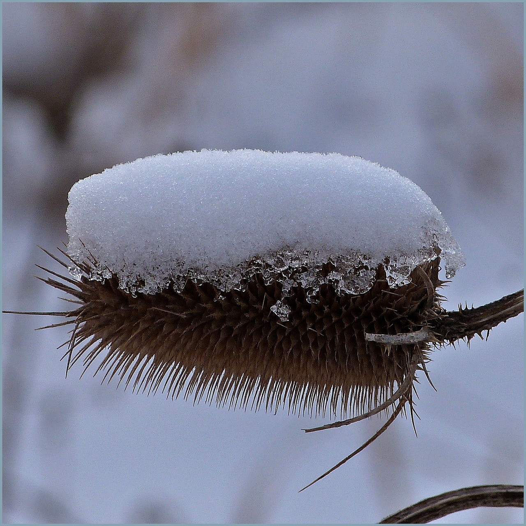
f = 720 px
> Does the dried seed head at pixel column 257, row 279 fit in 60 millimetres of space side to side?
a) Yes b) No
a)
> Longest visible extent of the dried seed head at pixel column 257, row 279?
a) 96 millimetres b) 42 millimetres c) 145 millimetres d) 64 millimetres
d)
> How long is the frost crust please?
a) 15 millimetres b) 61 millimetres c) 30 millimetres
b)
